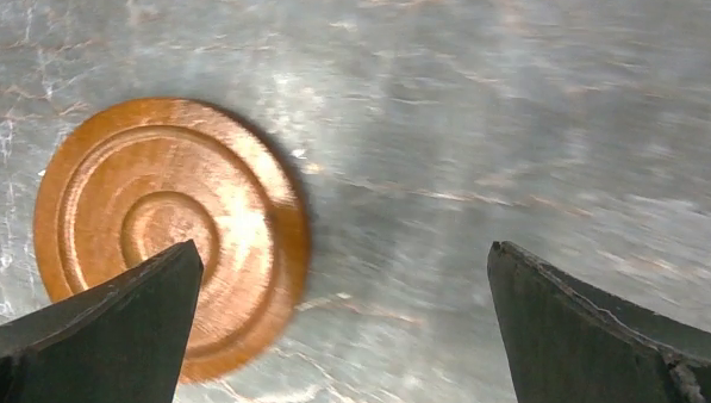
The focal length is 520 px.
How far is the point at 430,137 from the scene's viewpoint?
0.18 metres

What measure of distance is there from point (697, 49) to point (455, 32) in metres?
0.08

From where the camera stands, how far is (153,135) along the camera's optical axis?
0.19 metres

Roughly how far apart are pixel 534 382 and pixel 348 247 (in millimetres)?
91

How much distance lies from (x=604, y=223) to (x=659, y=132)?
0.115 feet

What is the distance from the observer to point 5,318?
21.8 cm

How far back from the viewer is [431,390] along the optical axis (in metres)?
0.20

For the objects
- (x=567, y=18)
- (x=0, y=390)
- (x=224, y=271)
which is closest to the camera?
(x=0, y=390)

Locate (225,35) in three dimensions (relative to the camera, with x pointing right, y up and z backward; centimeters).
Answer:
(-4.8, 6.1, -18.7)

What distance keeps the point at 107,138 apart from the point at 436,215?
0.12m

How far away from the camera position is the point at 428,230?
0.616ft

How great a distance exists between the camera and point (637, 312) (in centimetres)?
9.3

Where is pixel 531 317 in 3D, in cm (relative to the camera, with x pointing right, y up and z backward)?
(3.9, -2.6, -11.6)

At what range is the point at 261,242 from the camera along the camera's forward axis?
18.9 centimetres

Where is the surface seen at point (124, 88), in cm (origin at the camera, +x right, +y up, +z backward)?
(-8.9, 4.3, -19.5)

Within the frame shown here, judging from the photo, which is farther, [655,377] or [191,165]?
[191,165]

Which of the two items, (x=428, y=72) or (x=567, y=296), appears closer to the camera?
(x=567, y=296)

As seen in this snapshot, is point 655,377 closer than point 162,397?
Yes

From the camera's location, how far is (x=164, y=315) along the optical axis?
0.12 m

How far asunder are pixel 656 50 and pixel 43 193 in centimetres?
22.7

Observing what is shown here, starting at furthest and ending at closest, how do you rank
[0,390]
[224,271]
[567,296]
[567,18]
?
[224,271] > [567,18] > [567,296] > [0,390]

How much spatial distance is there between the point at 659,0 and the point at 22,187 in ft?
0.81

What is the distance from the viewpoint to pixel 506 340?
0.442 feet
